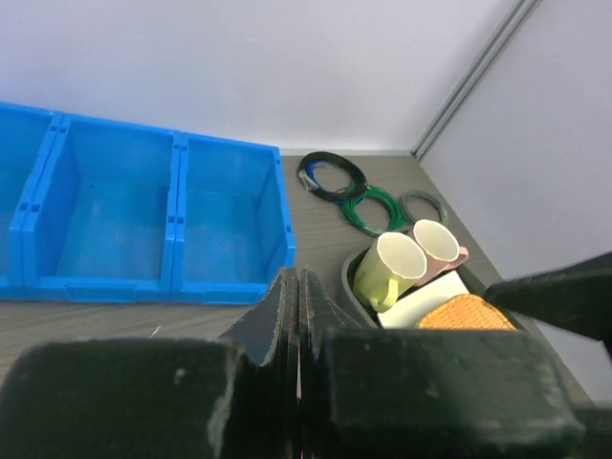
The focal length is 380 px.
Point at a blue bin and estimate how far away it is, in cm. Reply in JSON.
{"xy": [234, 239], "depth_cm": 60.2}
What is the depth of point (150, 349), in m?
0.03
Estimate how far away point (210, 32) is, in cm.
56.6
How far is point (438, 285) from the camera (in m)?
0.64
